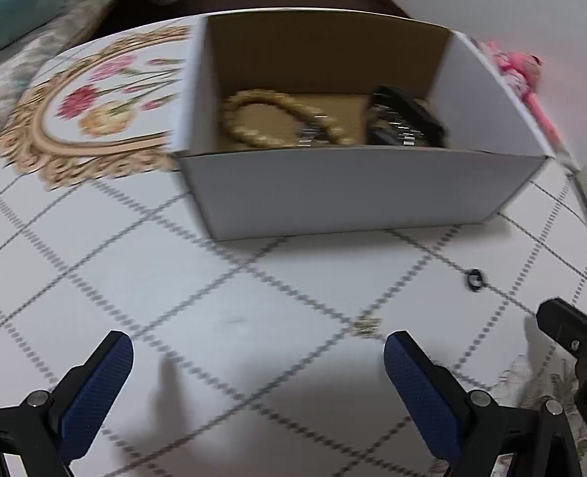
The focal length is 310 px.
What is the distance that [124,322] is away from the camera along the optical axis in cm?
13.5

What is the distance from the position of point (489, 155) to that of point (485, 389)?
12.1 centimetres

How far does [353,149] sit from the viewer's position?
0.331 ft

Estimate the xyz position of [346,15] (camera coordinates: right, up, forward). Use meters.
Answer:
(0.037, 0.137, 0.153)

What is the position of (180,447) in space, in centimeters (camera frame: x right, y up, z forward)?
(-5.0, -9.8, 11.2)

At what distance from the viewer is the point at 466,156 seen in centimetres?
10.8

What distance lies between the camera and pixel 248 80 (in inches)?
7.49

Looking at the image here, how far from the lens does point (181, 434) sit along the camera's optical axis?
115 millimetres

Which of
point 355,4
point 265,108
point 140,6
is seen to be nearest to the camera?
point 265,108

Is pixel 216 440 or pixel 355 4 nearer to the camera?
pixel 216 440

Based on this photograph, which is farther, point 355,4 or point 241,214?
point 355,4

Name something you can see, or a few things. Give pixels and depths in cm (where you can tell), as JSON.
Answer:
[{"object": "white diamond-patterned tablecloth", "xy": [64, 284], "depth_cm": 14.0}, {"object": "small gold earring", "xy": [365, 325], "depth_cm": 14.4}, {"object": "dark watch", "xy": [405, 118], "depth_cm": 18.4}, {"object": "white cardboard box", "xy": [354, 193], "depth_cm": 12.8}, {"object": "dark ring", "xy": [474, 278]}, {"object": "beaded bracelet", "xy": [278, 118]}]

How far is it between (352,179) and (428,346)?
9.4 centimetres

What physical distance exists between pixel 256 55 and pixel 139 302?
16.5cm

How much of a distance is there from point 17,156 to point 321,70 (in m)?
0.261

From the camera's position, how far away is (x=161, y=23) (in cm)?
26.5

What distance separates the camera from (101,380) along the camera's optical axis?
0.075m

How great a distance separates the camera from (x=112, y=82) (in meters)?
0.217
